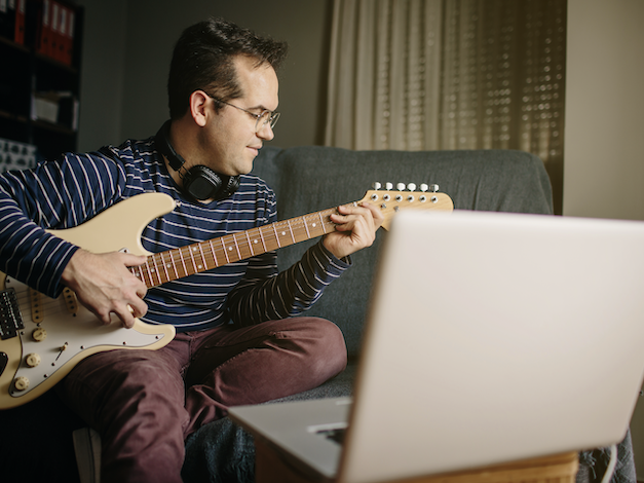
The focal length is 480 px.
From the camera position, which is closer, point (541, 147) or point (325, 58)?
point (541, 147)

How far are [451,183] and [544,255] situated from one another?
1035 millimetres

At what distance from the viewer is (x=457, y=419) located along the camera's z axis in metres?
0.44

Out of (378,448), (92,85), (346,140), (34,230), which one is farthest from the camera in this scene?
(92,85)

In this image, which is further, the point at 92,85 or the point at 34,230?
the point at 92,85

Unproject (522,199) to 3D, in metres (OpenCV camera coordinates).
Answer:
(0.58, -0.12, 1.39)

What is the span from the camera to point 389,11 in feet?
8.33

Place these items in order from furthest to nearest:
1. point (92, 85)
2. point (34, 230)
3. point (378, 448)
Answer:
point (92, 85)
point (34, 230)
point (378, 448)

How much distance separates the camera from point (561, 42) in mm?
2038

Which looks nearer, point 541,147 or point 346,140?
point 541,147

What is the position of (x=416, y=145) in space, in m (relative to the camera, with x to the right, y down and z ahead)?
(0.49, -0.49, 2.46)

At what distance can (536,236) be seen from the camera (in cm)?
42

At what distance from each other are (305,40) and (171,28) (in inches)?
41.0

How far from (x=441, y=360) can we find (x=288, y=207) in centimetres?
113

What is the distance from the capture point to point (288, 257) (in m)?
1.46

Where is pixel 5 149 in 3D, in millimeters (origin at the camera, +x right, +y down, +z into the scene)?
(-1689, -491, 2556)

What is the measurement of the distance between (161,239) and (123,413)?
47 centimetres

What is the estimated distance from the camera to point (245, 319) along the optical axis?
4.01ft

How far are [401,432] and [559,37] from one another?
7.07ft

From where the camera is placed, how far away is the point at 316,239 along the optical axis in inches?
57.7

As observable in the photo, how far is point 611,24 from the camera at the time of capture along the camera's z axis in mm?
1505

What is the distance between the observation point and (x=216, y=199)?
3.99 feet

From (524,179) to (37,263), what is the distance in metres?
1.26
